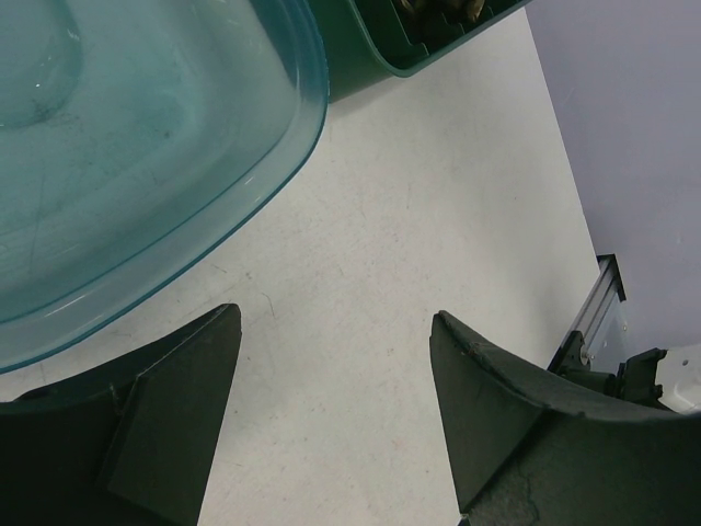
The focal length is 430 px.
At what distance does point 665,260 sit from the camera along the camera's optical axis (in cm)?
69.2

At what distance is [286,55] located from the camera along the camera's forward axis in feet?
0.744

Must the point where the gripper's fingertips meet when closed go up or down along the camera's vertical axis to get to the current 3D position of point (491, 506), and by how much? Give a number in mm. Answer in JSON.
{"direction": "down", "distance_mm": 30}

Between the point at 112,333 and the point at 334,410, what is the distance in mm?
166

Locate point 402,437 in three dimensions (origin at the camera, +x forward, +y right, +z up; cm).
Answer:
(36.8, 4.7, -14.6)

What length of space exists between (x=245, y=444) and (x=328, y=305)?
0.365 feet

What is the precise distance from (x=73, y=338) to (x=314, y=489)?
0.218 metres

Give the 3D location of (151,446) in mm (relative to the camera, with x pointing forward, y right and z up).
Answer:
(85, -39, -36)

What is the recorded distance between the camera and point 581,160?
69.3 centimetres

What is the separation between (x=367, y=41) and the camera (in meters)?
0.253

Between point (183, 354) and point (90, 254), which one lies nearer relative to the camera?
point (183, 354)

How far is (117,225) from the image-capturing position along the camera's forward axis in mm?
233

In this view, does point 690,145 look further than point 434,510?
Yes

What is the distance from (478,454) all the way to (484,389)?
0.64 inches

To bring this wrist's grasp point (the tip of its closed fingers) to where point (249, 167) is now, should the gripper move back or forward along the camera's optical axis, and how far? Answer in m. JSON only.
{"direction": "forward", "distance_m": 0.060}

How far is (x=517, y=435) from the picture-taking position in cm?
7.2

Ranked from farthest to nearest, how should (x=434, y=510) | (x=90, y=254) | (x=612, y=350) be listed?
(x=612, y=350) > (x=434, y=510) > (x=90, y=254)

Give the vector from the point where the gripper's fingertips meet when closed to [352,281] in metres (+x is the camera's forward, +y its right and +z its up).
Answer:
(0.195, 0.008, 0.007)

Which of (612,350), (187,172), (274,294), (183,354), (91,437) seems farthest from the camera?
(612,350)

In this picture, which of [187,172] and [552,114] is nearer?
[187,172]

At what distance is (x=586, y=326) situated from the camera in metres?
0.654

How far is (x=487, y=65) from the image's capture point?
0.514 meters

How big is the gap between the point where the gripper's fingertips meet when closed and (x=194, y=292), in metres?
0.140

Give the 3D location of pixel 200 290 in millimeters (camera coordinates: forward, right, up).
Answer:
(262, -90, -14)

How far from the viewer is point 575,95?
65.3 cm

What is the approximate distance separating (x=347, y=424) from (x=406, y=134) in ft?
0.860

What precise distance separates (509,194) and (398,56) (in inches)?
11.03
